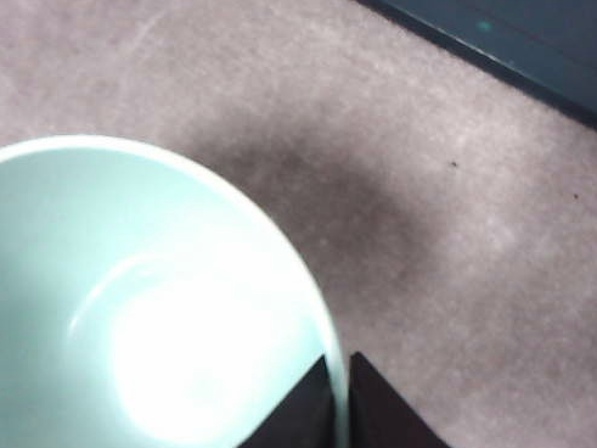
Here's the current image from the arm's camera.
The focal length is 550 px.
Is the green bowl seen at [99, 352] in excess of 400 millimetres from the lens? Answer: No.
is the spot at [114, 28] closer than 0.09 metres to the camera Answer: No.
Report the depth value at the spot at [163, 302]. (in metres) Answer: 0.165 metres from the camera.
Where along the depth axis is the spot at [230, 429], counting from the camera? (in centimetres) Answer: 15.7 centimetres.
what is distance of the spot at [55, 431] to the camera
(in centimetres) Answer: Depth: 16.3 centimetres.
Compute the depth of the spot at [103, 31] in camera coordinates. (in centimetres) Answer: Close to 18.9 centimetres.
